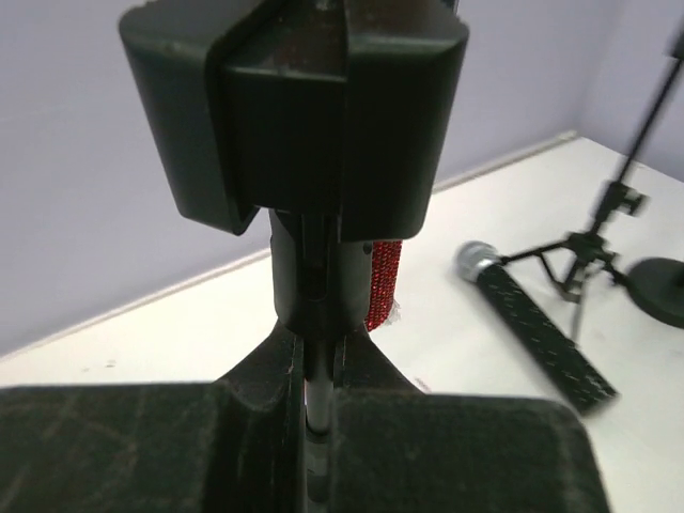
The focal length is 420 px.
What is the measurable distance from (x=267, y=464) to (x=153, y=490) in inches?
1.07

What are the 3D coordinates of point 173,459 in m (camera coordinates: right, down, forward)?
(-0.013, 0.015, 0.031)

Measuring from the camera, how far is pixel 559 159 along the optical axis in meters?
0.751

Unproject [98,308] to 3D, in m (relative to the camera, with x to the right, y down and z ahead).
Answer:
(-0.297, 0.056, 0.501)

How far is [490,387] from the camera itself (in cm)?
42.5

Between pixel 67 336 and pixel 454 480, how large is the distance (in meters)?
0.560

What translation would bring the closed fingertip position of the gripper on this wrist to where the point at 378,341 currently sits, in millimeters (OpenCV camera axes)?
(44, 70, 318)

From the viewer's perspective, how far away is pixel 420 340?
0.468 m

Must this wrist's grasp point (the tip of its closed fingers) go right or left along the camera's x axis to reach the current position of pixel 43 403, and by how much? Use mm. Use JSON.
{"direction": "left", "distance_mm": 18}

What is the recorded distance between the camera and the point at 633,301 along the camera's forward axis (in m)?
0.503

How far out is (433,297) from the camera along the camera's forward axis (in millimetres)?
515

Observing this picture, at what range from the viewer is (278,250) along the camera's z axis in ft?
0.298

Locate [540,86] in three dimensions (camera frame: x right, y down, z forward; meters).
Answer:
(0.335, -0.300, 0.709)

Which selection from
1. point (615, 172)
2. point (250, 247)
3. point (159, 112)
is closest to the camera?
point (159, 112)

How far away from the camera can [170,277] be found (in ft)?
1.742

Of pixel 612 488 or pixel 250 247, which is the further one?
pixel 250 247

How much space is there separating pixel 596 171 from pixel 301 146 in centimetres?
80.8

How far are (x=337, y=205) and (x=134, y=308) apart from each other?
51.2cm

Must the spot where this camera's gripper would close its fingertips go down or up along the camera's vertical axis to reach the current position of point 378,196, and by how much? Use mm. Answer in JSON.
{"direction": "up", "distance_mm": 29}

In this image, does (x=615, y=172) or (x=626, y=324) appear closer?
(x=626, y=324)

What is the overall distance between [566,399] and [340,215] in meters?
0.420

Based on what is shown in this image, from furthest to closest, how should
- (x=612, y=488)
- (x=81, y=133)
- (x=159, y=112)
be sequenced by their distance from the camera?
(x=81, y=133) > (x=612, y=488) > (x=159, y=112)

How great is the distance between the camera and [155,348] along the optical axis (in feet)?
1.522

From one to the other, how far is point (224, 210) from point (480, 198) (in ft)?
2.131

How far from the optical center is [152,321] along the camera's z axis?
492 millimetres

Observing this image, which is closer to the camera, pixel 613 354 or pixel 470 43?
pixel 613 354

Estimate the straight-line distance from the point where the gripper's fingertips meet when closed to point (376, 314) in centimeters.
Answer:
2.4
